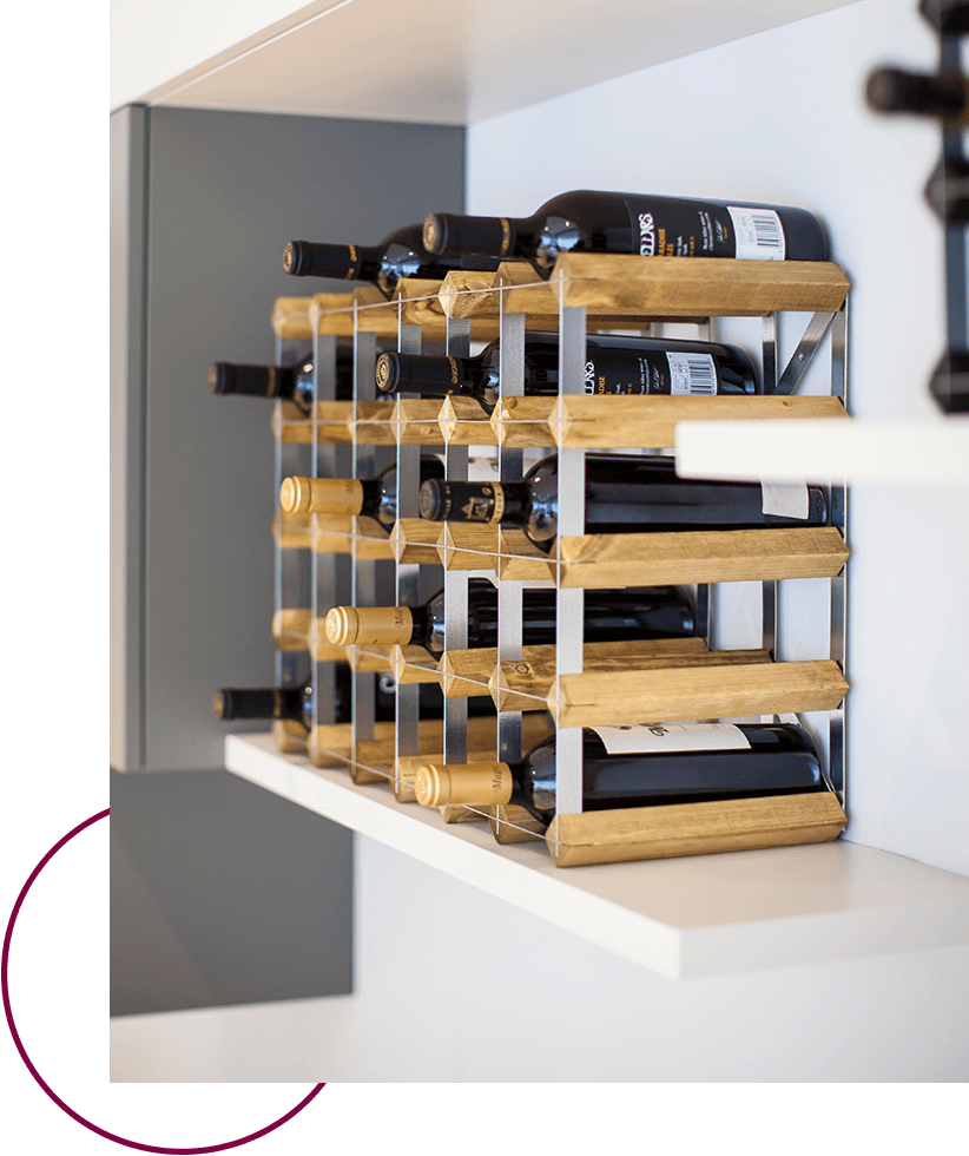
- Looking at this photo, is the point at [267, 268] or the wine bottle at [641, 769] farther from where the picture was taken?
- The point at [267, 268].
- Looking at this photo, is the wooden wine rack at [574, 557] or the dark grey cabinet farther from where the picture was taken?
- The dark grey cabinet.
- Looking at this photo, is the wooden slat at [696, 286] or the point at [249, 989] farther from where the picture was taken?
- The point at [249, 989].
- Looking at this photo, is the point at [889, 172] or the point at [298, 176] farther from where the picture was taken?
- The point at [298, 176].
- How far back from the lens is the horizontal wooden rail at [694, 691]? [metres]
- Approximately 1.45 m.
